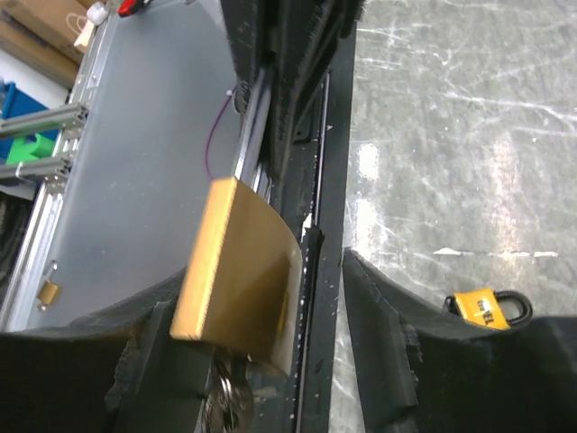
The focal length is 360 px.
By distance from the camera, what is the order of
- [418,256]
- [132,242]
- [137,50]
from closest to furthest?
[418,256]
[132,242]
[137,50]

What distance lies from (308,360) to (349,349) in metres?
0.049

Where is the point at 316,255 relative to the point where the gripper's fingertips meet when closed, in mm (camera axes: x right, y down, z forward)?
(32, 32, 287)

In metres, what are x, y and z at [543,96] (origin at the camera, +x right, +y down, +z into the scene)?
(0.272, -0.129, 0.384)

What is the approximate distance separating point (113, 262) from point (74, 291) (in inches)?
3.44

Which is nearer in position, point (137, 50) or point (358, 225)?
point (358, 225)

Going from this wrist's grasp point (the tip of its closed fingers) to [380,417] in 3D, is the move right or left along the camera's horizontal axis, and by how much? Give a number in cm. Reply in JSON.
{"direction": "right", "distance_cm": 2.6}

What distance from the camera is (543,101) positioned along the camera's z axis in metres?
0.383

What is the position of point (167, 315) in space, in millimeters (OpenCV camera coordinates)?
(-31, 25, 87)

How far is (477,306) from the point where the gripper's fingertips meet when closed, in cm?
25.4

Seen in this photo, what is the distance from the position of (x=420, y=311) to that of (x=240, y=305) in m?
0.045

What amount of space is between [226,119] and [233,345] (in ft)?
1.665

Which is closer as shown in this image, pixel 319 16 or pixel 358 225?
pixel 319 16

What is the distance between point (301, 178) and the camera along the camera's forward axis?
18.49 inches

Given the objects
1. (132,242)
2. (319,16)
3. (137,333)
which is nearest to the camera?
(137,333)

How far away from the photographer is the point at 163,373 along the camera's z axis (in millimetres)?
85

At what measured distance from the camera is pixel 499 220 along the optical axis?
14.30 inches

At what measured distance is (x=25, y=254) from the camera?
654mm

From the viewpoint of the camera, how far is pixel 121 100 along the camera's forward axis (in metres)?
0.683

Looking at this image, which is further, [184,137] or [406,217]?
[184,137]

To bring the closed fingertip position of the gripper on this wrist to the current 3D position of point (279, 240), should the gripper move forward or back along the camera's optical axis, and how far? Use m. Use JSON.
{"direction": "back", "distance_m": 0.033}

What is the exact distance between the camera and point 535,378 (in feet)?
0.113

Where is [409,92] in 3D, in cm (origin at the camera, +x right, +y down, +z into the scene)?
(14.6, -15.5, 44.9)

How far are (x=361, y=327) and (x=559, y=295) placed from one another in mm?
313

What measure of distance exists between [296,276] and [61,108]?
2.592 ft

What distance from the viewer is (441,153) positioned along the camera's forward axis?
0.409 m

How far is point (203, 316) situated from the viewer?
3.29 inches
